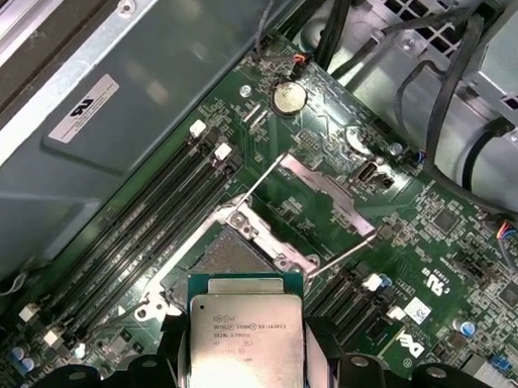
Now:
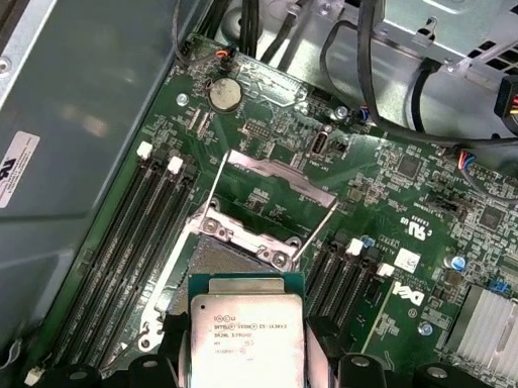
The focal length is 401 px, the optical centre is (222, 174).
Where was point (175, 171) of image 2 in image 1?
[221, 157]
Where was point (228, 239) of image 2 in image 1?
[251, 238]
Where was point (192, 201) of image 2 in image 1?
[226, 191]
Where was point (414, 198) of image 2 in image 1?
[442, 253]
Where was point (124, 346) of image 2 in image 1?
[121, 310]
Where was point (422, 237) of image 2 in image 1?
[438, 293]
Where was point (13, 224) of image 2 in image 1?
[66, 162]
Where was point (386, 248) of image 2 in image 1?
[400, 292]
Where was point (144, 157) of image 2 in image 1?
[195, 135]
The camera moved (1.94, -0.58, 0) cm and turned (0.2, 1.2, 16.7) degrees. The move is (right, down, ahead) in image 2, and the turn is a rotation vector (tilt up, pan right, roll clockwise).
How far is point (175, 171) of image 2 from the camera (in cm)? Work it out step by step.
Match in image 1: (221, 157)
Lens distortion: small
Without the rotation = (221, 157) rotated by (-0.2, -1.2, -16.7) degrees = (208, 161)
Disparity in x = 208 - 175 = 33 px
Pixels from centre = 208 - 222 = -14 px
Depth = (focal length * move right - pixels from centre * move ahead) / disparity = (401 * 1.94 - (-14) * 0) / 33 = (777.94 - 0) / 33 = 777.94 / 33 = 23.6 cm
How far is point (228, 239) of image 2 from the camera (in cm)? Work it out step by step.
Match in image 1: (251, 238)
Lens distortion: small
Without the rotation = (251, 238) rotated by (-0.2, -1.2, -16.7) degrees = (260, 229)
Disparity in x = 260 - 228 = 32 px
Pixels from centre = 260 - 222 = 38 px
Depth = (focal length * move right - pixels from centre * move ahead) / disparity = (401 * 1.94 - 38 * 0) / 32 = (777.94 - 0) / 32 = 777.94 / 32 = 24.3 cm
